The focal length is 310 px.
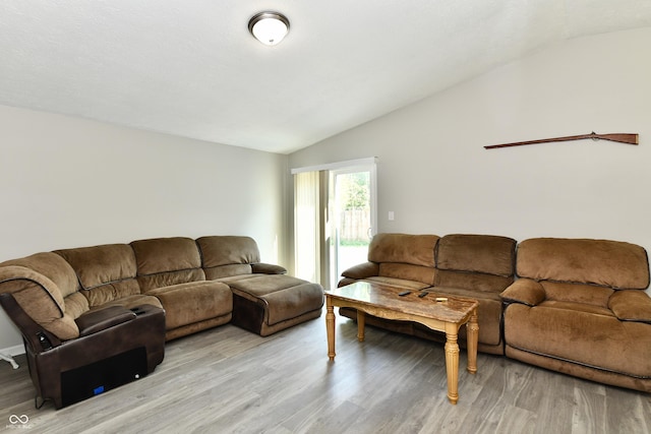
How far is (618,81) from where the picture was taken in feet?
9.46

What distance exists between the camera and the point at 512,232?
11.2ft

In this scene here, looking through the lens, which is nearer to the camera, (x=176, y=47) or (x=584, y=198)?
(x=176, y=47)

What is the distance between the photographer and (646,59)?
2773 mm

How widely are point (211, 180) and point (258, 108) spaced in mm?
1443

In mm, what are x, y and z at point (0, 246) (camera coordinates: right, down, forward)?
(-2940, 267, 2820)

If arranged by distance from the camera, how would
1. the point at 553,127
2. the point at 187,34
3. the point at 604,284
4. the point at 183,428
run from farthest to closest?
the point at 553,127
the point at 604,284
the point at 187,34
the point at 183,428

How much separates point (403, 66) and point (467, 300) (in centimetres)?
227

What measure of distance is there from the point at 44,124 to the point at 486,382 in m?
4.56

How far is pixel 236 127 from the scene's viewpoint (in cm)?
402

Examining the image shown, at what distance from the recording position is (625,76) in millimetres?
2859

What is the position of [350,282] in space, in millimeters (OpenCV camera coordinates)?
(288, 753, 3607)

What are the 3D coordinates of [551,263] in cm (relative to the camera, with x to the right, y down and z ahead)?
(213, 44, 293)

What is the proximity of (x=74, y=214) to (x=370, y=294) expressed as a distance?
3.12m

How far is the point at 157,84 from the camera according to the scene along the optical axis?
9.20 feet

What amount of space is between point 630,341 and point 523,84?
8.44 feet

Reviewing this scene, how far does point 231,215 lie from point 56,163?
6.87 ft

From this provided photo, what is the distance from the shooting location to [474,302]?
8.07ft

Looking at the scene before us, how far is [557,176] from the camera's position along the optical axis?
3154 mm

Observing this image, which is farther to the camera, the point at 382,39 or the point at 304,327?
the point at 304,327

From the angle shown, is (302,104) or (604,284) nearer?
(604,284)

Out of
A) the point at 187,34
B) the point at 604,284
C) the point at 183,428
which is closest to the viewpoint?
the point at 183,428

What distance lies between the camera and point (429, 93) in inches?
152
